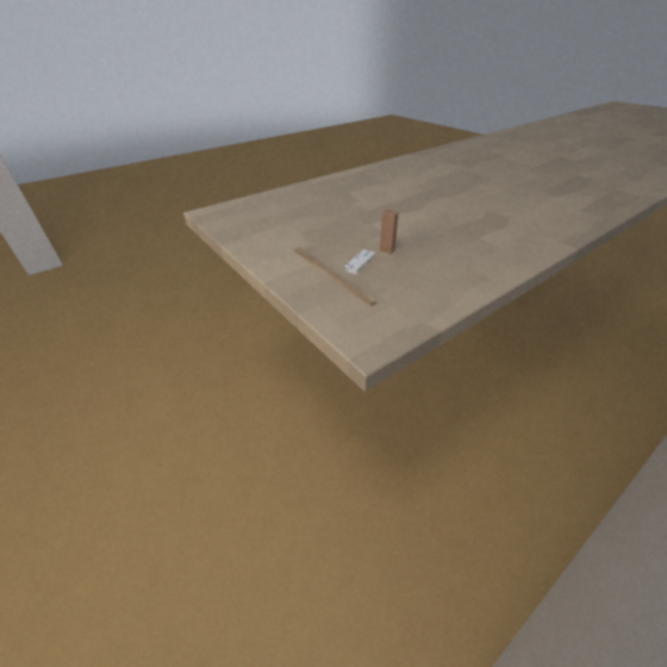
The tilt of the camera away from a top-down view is 49°.
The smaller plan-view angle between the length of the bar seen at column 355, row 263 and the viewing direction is 33°.
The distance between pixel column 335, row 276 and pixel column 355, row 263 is 0.049 metres.
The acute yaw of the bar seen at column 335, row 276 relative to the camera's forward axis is 36°.
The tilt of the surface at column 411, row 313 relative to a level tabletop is 0°.
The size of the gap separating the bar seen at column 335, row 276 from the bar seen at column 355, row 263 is 0.020 metres.
